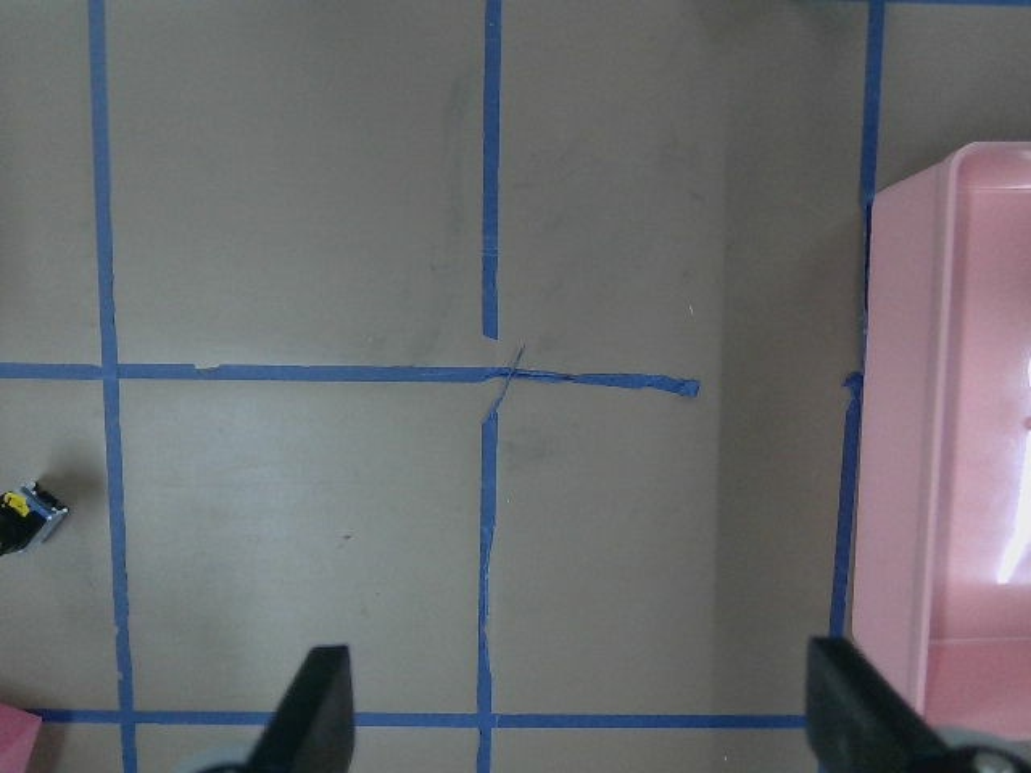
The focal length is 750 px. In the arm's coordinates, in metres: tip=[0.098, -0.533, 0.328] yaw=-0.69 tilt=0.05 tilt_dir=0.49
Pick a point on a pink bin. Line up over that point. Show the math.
Pink bin: pixel (960, 656)
Where the gripper would land: (532, 449)
Offset right in the image: about 0.279 m
Offset up in the image: about -0.142 m
Image right, in the arm's axes = (cos(yaw), sin(yaw)) = (cos(-0.69), sin(-0.69)) = (0.771, -0.637)
Image up, in the arm's axes = (-sin(yaw), cos(yaw)) = (0.637, 0.771)
Move = offset right * image right + offset up * image up = 0.279 * (0.771, -0.637) + (-0.142) * (0.637, 0.771) = (0.125, -0.287) m
Goal = tip + move = (0.098, -0.533) + (0.125, -0.287) = (0.223, -0.820) m
Length of the move = sqrt(0.125^2 + (-0.287)^2) = 0.313 m
Lined up before the move (within 0.02 m)? 0.313 >= 0.02, so no
